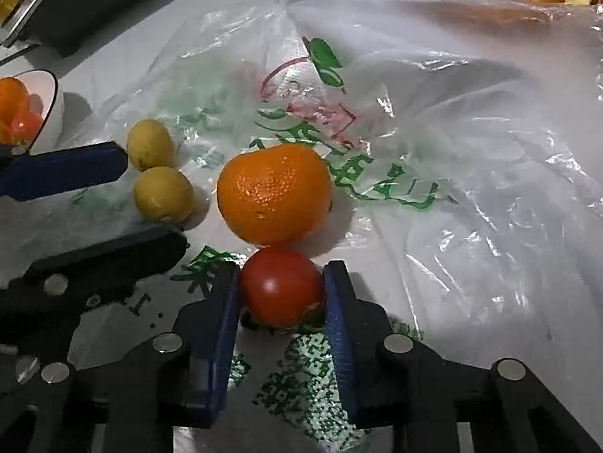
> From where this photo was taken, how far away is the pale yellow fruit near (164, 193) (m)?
Roughly 0.15 meters
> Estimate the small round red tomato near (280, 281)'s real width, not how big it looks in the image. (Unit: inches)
Roughly 1 inch
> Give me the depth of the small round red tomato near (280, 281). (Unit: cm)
Roughly 11 centimeters
